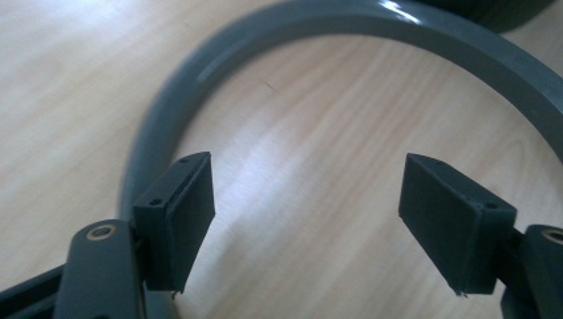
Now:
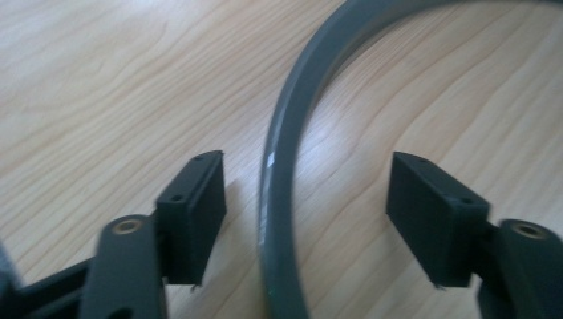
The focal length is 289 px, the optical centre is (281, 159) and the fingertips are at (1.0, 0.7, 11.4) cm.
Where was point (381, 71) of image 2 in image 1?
[242, 94]
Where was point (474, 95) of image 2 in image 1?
[316, 109]
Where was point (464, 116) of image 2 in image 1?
[306, 126]
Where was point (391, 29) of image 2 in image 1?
[252, 61]
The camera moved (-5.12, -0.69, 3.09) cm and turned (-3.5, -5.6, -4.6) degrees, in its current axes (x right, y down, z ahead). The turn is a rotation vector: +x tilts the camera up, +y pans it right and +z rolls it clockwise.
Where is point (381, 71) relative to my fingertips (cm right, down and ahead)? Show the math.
Match in image 1: (242, 94)
Lens distortion: small
Without the rotation = (242, 94) rotated by (3.5, 5.6, 4.6) degrees = (276, 74)
Disparity in x = 276 - 381 = -105 px
Pixels from centre = 276 - 281 = -5 px
Depth = (focal length * move right - pixels from centre * move ahead) / disparity = (289 * (-5.12) - (-5) * 3.09) / (-105) = (-1479.68 - (-15.45)) / (-105) = -1464.23 / (-105) = 13.9 cm
Right of the camera = (x - centre x) * depth / focal length = (381 - 281) * 13.9 / 289 = 4.8 cm
Down from the camera = (y - centre y) * depth / focal length = (71 - 159) * 13.9 / 289 = -4.2 cm
From the fingertips = (right, down, depth) - fingertips = (4.8, -4.2, 13.9) - (1.0, 0.7, 11.4) = (3.8, -4.9, 2.5) cm
Between the fingers? no
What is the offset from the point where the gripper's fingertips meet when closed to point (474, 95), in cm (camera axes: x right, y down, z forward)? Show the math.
Match in image 1: (316, 109)
Lens distortion: small
Without the rotation = (316, 109) rotated by (3.5, 5.6, 4.6) degrees = (350, 94)
Disparity in x = 350 - 474 = -124 px
Pixels from centre = 350 - 281 = 69 px
Depth = (focal length * move right - pixels from centre * move ahead) / disparity = (289 * (-5.12) - 69 * 3.09) / (-124) = (-1479.68 - 213.21) / (-124) = -1692.89 / (-124) = 13.7 cm
Right of the camera = (x - centre x) * depth / focal length = (474 - 281) * 13.7 / 289 = 9.1 cm
Down from the camera = (y - centre y) * depth / focal length = (95 - 159) * 13.7 / 289 = -3.0 cm
From the fingertips = (right, down, depth) - fingertips = (9.1, -3.0, 13.7) - (1.0, 0.7, 11.4) = (8.1, -3.7, 2.3) cm
Between the fingers? no
